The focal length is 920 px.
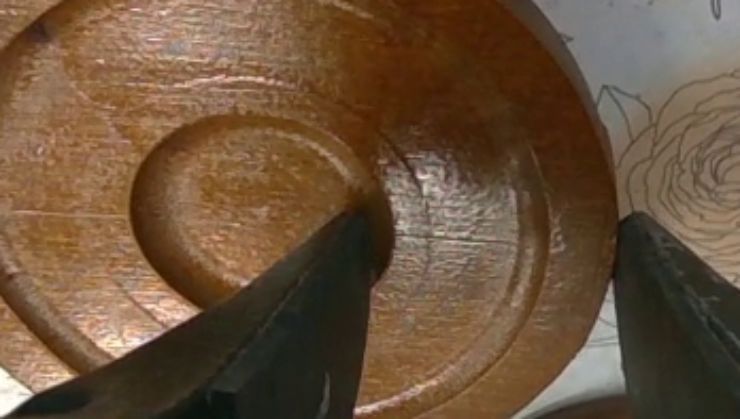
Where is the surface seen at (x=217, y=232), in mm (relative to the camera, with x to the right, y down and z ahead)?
(-24, 3, 154)

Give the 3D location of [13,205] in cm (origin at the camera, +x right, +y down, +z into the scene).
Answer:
(-5.5, -0.1, 15.3)

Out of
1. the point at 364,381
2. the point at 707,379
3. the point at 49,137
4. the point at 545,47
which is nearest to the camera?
the point at 707,379

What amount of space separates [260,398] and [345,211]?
6.1 centimetres

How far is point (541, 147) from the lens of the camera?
13.3 cm

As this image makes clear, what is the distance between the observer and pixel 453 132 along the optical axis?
135 millimetres

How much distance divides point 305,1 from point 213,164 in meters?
0.033

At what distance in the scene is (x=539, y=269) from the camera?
0.479ft

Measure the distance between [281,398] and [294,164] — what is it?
5.8 cm

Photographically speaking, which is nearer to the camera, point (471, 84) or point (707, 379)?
point (707, 379)

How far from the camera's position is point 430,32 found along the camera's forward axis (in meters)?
0.126

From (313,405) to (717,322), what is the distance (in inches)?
1.76

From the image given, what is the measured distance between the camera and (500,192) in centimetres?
13.9

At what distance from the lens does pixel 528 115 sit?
131 millimetres

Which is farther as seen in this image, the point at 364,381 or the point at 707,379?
the point at 364,381

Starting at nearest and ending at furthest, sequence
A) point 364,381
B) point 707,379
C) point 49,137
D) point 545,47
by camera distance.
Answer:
point 707,379 < point 545,47 < point 49,137 < point 364,381

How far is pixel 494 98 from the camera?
0.427 feet

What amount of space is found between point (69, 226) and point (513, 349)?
0.075m

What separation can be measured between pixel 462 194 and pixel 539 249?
0.61 inches

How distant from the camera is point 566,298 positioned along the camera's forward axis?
0.149m

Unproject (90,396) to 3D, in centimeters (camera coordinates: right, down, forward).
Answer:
(-2.2, 1.5, 8.1)

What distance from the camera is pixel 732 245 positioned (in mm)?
151

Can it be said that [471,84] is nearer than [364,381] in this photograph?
Yes
